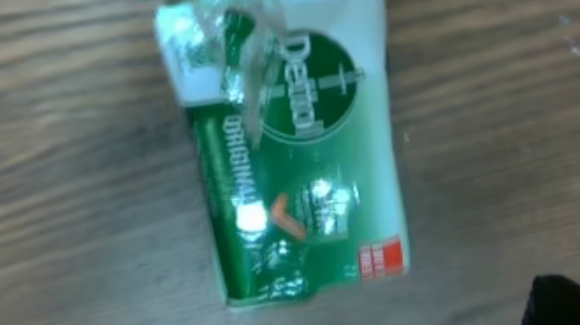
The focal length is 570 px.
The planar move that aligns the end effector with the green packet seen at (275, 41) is 0.01 metres to the right and 0.03 metres up.
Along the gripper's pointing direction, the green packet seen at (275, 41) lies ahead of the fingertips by 0.06 metres.
